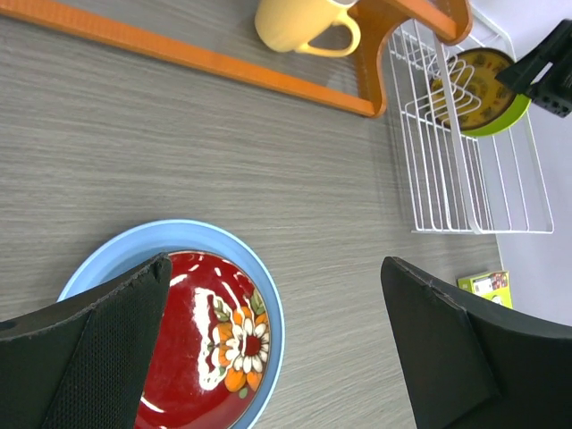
the dish rack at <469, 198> distance from fingertips: 40 cm
the red plate at <211, 352> offset from the jaw tips along pointing direction: 2 cm
forward end effector travel left to the blue plate at <134, 246>: 8 cm
hand lateral shift for the red plate at <211, 352>: left 6 cm
